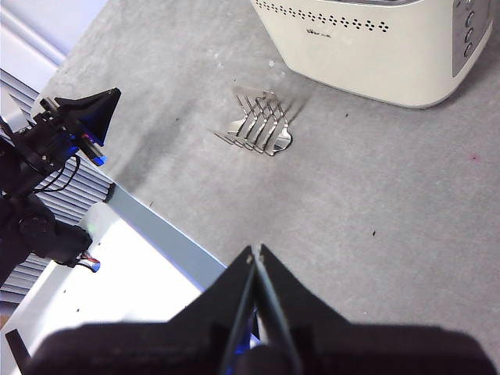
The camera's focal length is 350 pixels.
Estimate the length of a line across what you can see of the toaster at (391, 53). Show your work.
Physical size ≈ 23.4 cm
Edges: (280, 53), (480, 53)
Size in pixels = 480 − 280 = 200 px
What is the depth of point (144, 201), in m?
0.576
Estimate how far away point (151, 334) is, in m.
0.055
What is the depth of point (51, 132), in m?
0.465
